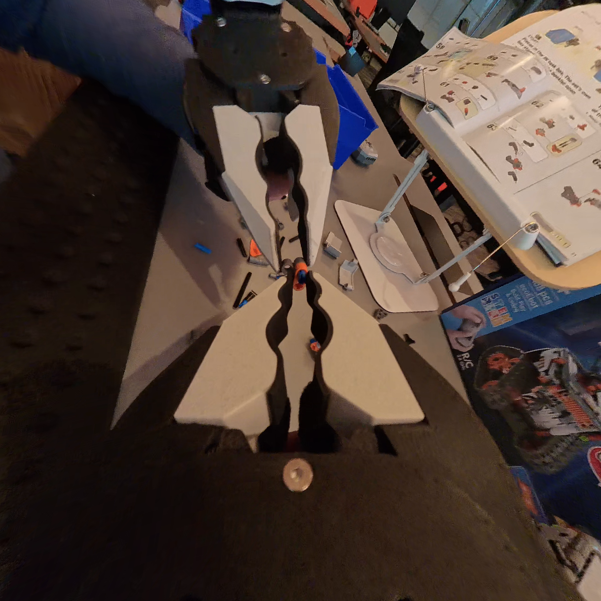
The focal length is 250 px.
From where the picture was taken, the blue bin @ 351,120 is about 415 mm away.
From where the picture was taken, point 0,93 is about 509 mm away.
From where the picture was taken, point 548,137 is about 281 mm away.
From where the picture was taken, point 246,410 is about 65 mm away.
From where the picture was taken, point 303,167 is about 154 mm away.
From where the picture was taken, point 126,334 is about 178 mm away.
